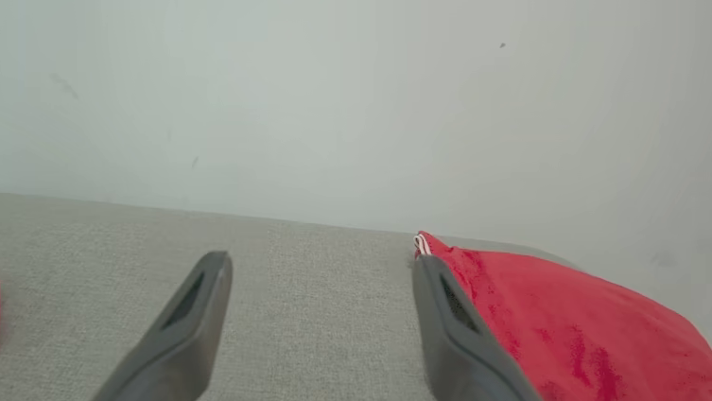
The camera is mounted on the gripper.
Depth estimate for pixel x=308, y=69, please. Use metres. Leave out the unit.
0.576
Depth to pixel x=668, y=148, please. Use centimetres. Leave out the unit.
66.3
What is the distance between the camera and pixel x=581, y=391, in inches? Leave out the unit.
11.2
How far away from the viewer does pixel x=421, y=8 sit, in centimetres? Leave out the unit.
56.1
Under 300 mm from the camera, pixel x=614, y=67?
No
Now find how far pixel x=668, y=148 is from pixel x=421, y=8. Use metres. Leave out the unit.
0.398
